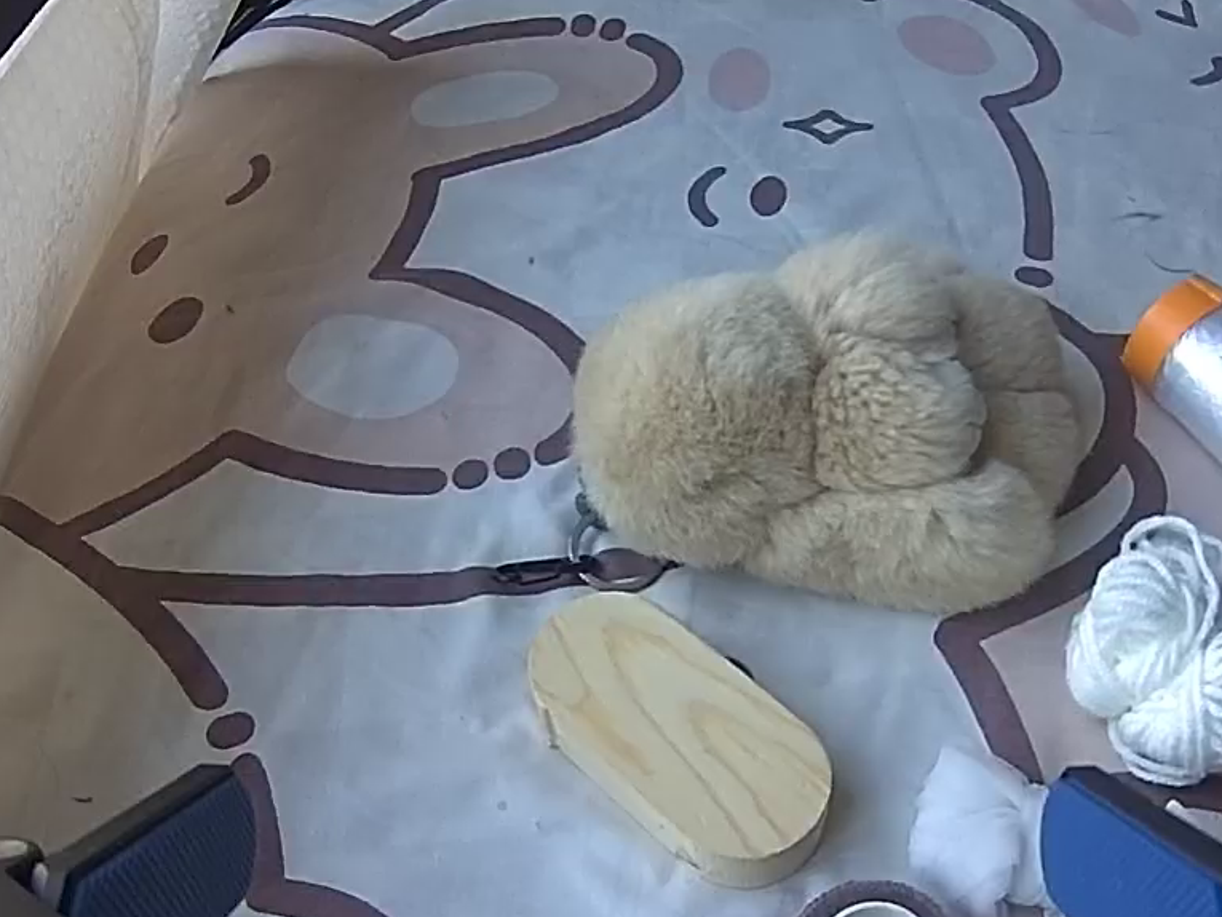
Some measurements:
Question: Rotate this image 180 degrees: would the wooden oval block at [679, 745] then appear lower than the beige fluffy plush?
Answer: no

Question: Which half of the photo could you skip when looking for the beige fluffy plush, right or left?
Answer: left

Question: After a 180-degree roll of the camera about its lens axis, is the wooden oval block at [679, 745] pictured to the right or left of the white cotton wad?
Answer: right

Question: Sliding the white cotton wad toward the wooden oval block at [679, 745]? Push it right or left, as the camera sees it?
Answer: left

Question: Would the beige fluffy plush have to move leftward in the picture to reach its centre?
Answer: yes

